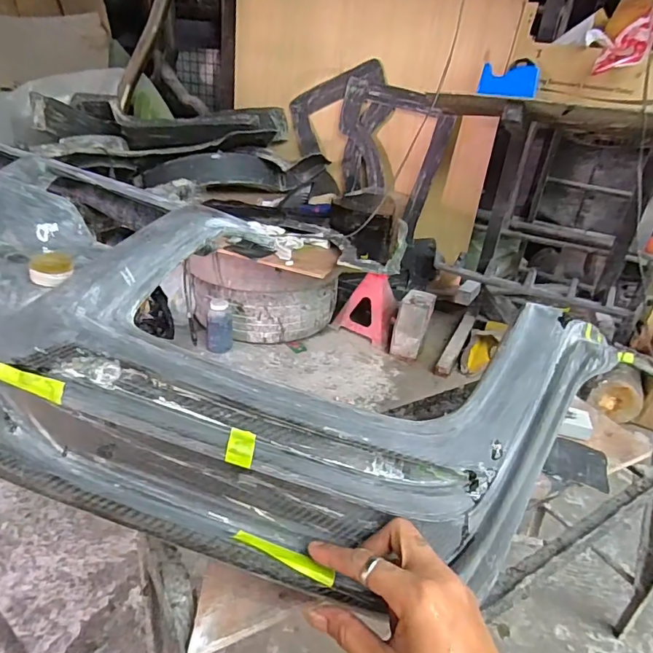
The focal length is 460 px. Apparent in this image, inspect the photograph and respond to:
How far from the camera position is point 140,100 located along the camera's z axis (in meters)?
2.375

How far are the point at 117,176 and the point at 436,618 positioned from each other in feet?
6.806

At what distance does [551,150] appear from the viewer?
2.069 metres

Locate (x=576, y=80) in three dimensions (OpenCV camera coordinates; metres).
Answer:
(0.711, -0.701, 1.319)

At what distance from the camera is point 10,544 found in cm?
100.8

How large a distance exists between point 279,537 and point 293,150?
2.125 metres

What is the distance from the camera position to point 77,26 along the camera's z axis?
210.8cm

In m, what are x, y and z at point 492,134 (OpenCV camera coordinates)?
(0.686, -0.795, 1.916)

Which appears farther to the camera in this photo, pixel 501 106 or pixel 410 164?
pixel 410 164

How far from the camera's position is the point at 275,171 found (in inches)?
84.71

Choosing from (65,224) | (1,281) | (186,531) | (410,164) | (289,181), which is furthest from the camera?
(289,181)

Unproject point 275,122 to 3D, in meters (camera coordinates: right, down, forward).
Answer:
(-0.235, -0.950, 2.151)

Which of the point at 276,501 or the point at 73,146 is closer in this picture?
the point at 276,501

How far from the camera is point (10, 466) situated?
32.6 cm

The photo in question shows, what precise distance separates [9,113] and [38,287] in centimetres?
228.5

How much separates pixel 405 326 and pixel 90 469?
148.8 cm

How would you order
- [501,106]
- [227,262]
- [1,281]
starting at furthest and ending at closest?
1. [227,262]
2. [501,106]
3. [1,281]

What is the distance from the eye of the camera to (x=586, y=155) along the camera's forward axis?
211.1 centimetres

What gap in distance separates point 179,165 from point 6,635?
1.771m

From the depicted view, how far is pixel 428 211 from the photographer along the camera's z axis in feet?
7.135

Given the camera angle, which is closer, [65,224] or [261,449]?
[261,449]

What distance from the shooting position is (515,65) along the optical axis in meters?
1.352

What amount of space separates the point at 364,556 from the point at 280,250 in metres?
1.270
